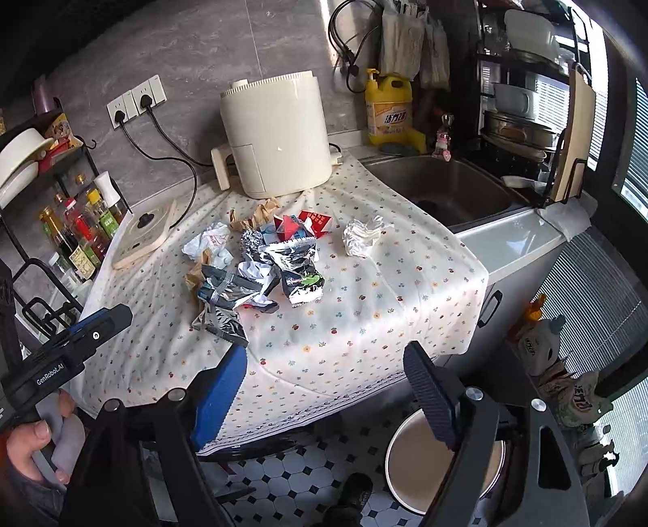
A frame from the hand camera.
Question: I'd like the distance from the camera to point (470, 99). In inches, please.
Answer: About 19.7 in from the camera.

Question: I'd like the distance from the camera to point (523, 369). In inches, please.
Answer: About 25.6 in from the camera.

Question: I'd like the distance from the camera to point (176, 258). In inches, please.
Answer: About 16.8 in from the camera.

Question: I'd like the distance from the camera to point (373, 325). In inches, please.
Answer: About 11.1 in from the camera.

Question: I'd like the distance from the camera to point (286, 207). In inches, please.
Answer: About 18.4 in from the camera.

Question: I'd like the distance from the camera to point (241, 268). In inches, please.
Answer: About 11.0 in from the camera.

